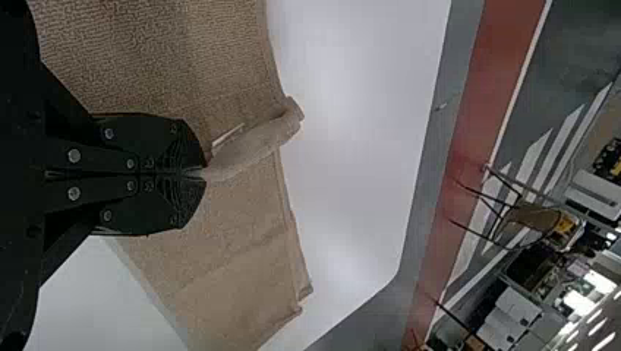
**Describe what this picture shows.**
A black gripper pinches a brown towel on a white table, with a chair, a red floor stripe and some cluttered equipment in the background.

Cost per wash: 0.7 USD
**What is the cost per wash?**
0.7 USD

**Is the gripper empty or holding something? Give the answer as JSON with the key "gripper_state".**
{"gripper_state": "holding something"}

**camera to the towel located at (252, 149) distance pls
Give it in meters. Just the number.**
0.3

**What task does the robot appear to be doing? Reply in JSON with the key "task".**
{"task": "handling a cloth on a white table, possibly to fold or straighten it"}

